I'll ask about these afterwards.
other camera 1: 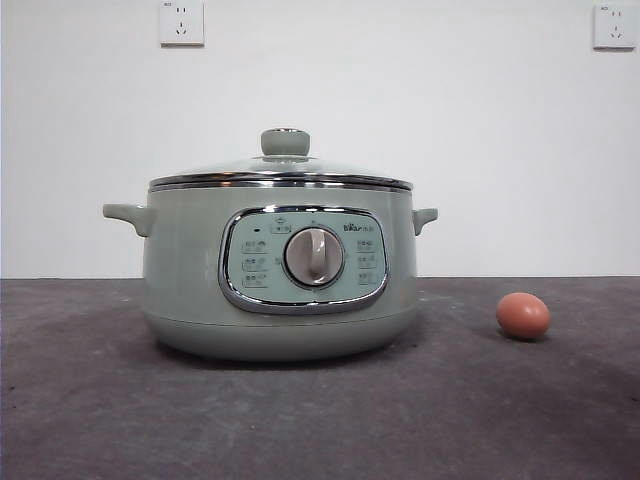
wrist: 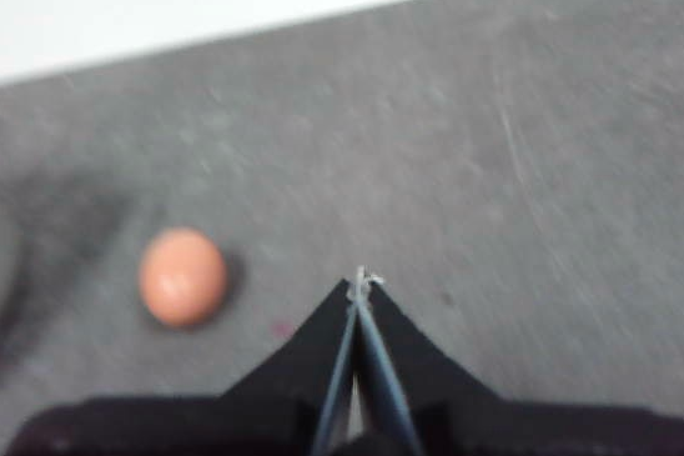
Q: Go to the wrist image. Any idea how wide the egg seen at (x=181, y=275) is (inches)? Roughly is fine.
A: about 2 inches
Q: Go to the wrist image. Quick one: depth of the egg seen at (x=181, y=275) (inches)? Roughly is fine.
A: about 12 inches
